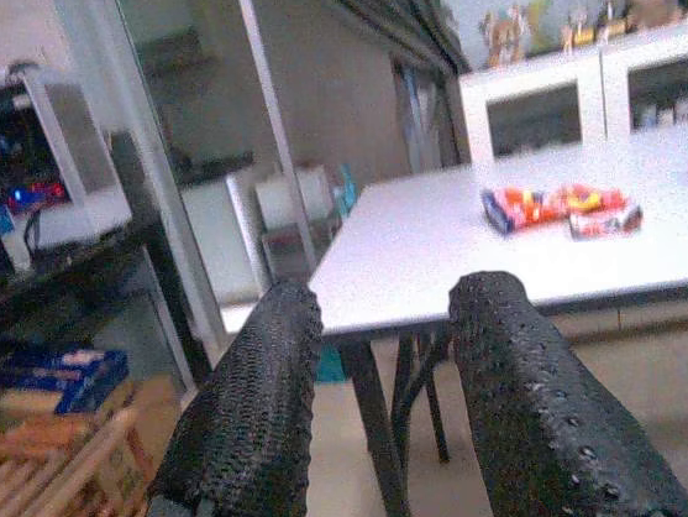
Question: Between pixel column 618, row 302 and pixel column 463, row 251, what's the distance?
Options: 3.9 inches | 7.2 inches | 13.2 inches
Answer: 7.2 inches

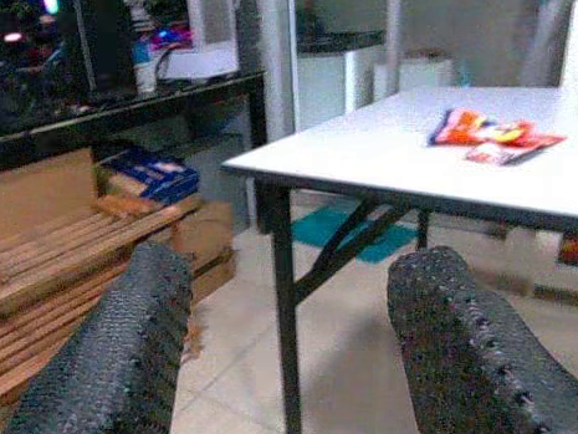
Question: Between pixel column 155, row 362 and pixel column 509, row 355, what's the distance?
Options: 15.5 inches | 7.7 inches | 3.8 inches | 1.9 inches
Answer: 1.9 inches

